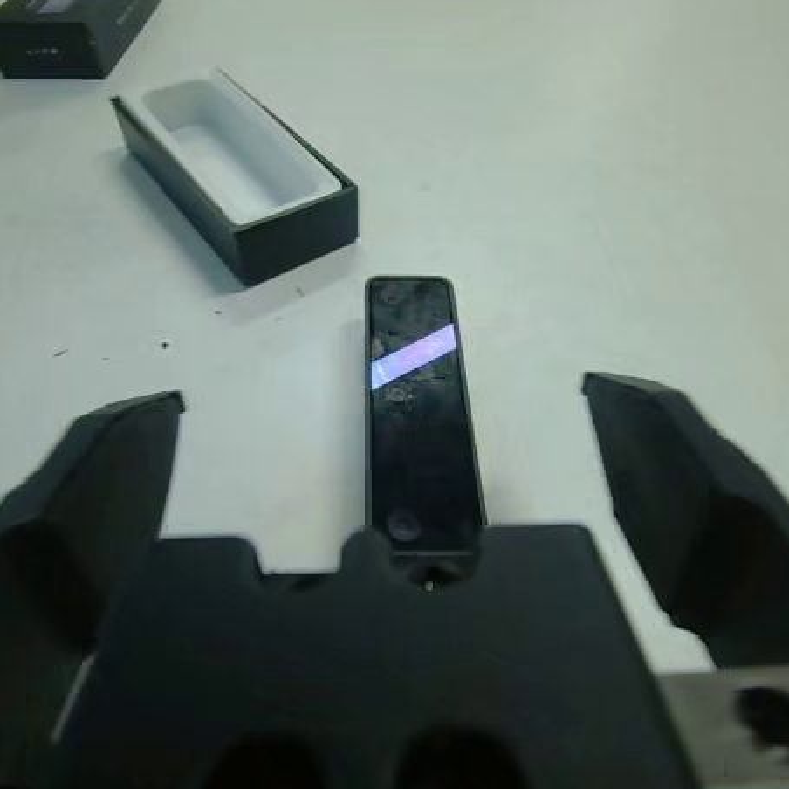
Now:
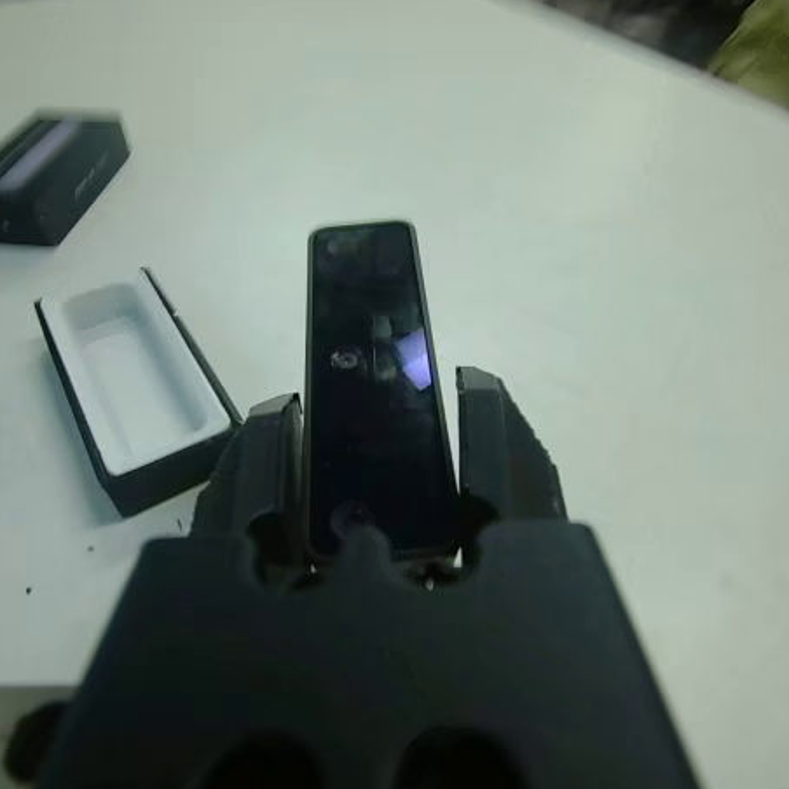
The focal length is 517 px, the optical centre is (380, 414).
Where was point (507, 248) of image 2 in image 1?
[570, 68]
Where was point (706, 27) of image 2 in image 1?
out of view
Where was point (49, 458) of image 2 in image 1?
[152, 243]
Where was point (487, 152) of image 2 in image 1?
out of view
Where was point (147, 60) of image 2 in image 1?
out of view
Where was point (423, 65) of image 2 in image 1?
out of view
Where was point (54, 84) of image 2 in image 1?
out of view
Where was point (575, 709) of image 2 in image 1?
on the gripper
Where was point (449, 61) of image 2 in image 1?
out of view
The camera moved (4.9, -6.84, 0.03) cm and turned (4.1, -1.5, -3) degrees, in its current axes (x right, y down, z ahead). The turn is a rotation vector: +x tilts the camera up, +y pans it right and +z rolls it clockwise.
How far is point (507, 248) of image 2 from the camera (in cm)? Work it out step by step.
Match in image 1: (570, 68)
Lens distortion: small
Without the rotation = (570, 68) rotated by (-4.1, 1.5, 3) degrees = (593, 126)
Shift in y = 126 - 248 = -122 px
Pixels from centre = 126 - 414 = -288 px
Depth = (focal length * move down - pixels from centre * move ahead) / shift = (517 * (-6.84) - (-288) * 0.03) / (-122) = (-3536.28 - (-8.64)) / (-122) = -3527.64 / (-122) = 28.9 cm
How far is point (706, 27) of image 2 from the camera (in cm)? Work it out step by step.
Match in image 1: out of view, so can't triangulate
Depth: about 265.8 cm
